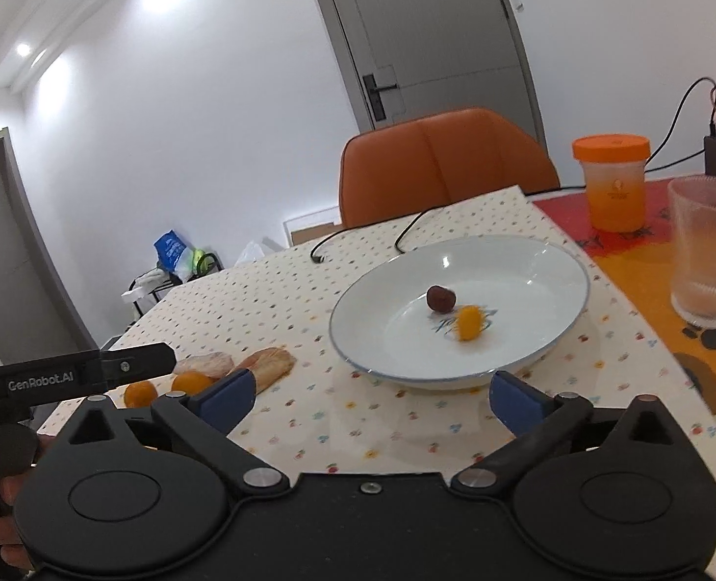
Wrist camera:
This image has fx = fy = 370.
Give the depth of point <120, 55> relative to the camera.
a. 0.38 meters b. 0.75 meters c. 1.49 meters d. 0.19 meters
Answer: c. 1.49 meters
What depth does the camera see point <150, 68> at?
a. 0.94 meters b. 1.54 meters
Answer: b. 1.54 meters
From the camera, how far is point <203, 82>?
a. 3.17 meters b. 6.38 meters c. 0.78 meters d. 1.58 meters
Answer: d. 1.58 meters
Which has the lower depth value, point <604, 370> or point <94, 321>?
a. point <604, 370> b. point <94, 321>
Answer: a. point <604, 370>
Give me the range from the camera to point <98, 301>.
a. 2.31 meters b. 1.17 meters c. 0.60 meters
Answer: a. 2.31 meters
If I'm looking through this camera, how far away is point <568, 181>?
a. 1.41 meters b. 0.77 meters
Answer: a. 1.41 meters
